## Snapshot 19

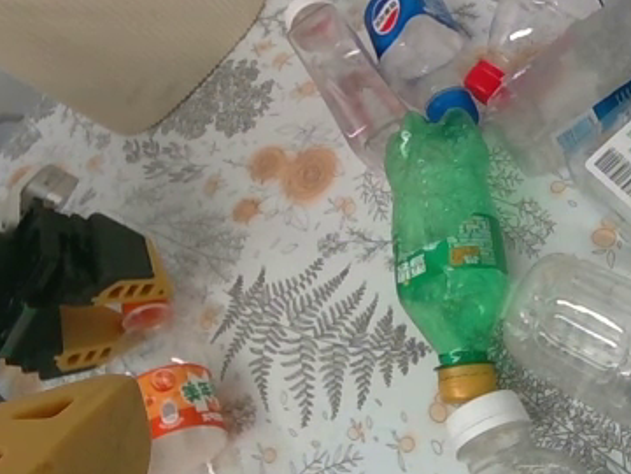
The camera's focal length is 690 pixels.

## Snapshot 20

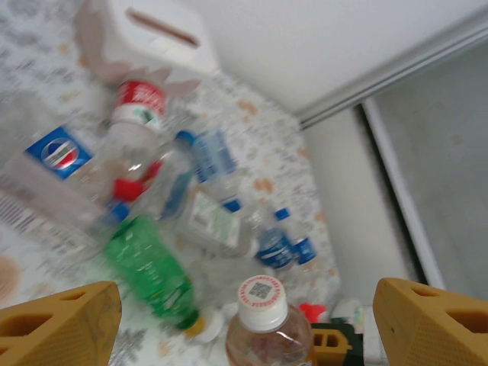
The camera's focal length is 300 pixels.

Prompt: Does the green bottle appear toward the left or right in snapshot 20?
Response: left

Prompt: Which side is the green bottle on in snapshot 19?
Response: right

